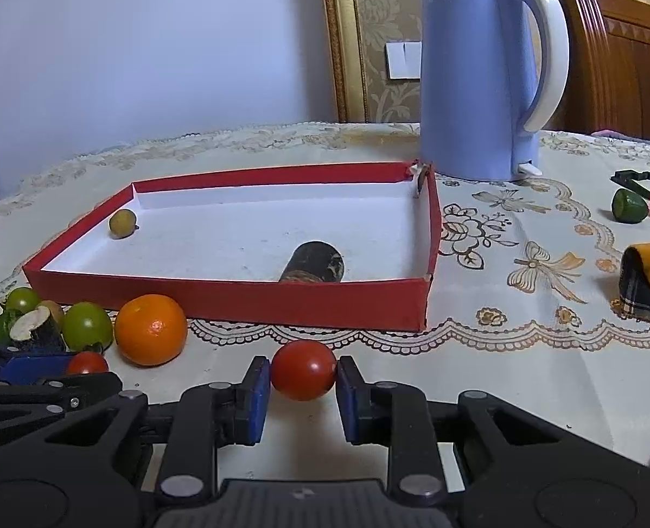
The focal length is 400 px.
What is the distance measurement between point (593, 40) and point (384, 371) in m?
1.05

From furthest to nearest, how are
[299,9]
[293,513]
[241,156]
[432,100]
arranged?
[299,9] > [241,156] > [432,100] > [293,513]

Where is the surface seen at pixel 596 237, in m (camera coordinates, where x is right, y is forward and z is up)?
(0.226, 0.283, 0.023)

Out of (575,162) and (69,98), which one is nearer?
(575,162)

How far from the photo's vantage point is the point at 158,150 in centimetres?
70.4

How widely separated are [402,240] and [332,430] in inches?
6.83

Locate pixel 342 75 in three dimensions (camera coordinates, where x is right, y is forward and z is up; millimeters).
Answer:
(43, 863, 434)

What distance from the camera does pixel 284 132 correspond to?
2.227ft

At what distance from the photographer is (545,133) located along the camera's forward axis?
57.3 cm

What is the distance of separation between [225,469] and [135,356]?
0.09 meters

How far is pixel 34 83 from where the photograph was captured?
0.92 m

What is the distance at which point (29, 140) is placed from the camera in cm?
100.4

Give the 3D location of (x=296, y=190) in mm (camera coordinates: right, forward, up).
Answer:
(-27, 386, 71)

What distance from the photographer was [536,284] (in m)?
0.24

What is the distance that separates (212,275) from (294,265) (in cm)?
8.9

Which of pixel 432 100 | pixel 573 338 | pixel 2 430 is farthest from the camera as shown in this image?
pixel 432 100

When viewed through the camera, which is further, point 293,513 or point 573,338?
point 573,338

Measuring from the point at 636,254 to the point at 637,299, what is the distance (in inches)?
1.16

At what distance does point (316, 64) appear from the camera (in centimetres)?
94.5

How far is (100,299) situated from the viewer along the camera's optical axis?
257 mm

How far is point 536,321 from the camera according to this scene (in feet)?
0.70

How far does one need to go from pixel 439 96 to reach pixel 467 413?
39.6 centimetres

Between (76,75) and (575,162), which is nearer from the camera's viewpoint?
(575,162)
